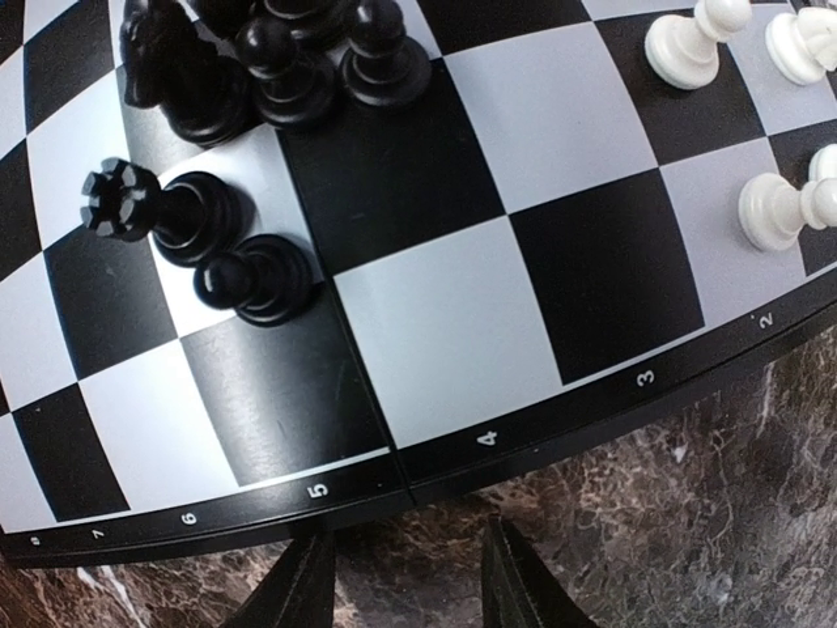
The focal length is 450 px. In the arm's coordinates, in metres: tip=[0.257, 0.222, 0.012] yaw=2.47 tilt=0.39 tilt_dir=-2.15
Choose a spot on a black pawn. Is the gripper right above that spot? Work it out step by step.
Black pawn: at (263, 280)
Spot straight below the gripper: (408, 536)
Gap right in the picture ≈ -0.022 m
Gap up in the picture ≈ 0.059 m
Picture right, in the arm's axes = (cos(yaw), sin(yaw)) = (cos(2.47), sin(2.47)) = (-0.783, 0.622)
Picture up, in the arm's axes = (-sin(yaw), cos(yaw)) = (-0.622, -0.783)
Move = gap right * picture right + gap up * picture up = -0.022 * (-0.783, 0.622) + 0.059 * (-0.622, -0.783) = (-0.019, -0.060) m
Target = tip + move = (0.257, 0.222) + (-0.019, -0.060) = (0.238, 0.162) m
Length of the move = sqrt((-0.019)^2 + (-0.060)^2) = 0.063 m
Lined up (within 0.02 m)? 0.063 >= 0.02, so no
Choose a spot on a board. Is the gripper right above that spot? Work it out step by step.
Board: at (542, 275)
Spot straight below the gripper: (408, 536)
Gap right in the picture ≈ 0.025 m
Gap up in the picture ≈ 0.060 m
Picture right, in the arm's axes = (cos(yaw), sin(yaw)) = (cos(2.47), sin(2.47)) = (-0.783, 0.622)
Picture up, in the arm's axes = (-sin(yaw), cos(yaw)) = (-0.622, -0.783)
Move = gap right * picture right + gap up * picture up = 0.025 * (-0.783, 0.622) + 0.060 * (-0.622, -0.783) = (-0.057, -0.031) m
Target = tip + move = (0.257, 0.222) + (-0.057, -0.031) = (0.200, 0.191) m
Length of the move = sqrt((-0.057)^2 + (-0.031)^2) = 0.065 m
Lined up (within 0.02 m)? 0.065 >= 0.02, so no
